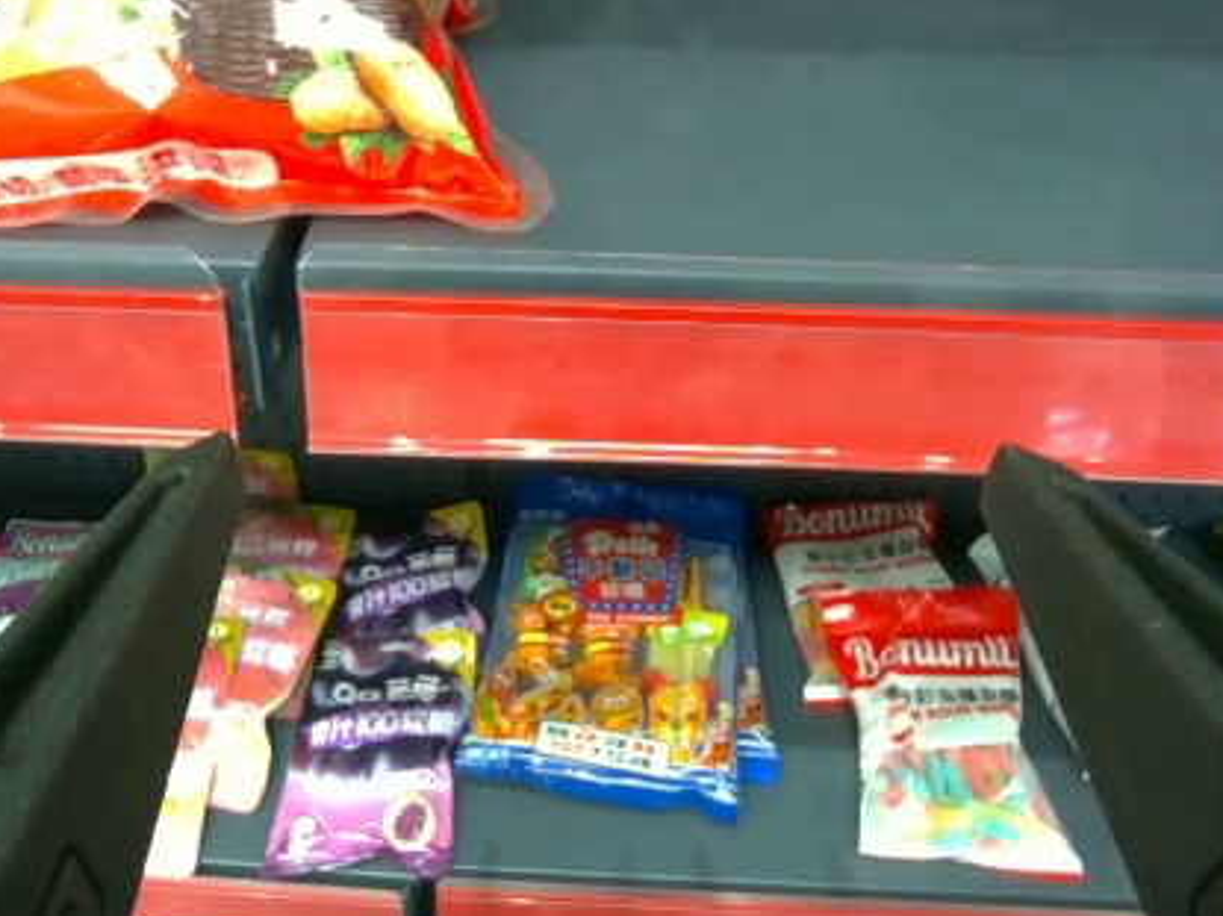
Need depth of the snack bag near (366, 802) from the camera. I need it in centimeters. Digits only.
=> 45.2
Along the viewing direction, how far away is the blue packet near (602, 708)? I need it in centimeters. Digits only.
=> 47.2
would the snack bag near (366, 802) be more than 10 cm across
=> no
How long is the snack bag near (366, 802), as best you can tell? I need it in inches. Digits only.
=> 4.5
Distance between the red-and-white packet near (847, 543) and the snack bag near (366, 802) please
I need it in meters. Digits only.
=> 0.299
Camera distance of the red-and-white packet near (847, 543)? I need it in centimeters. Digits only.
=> 55.0
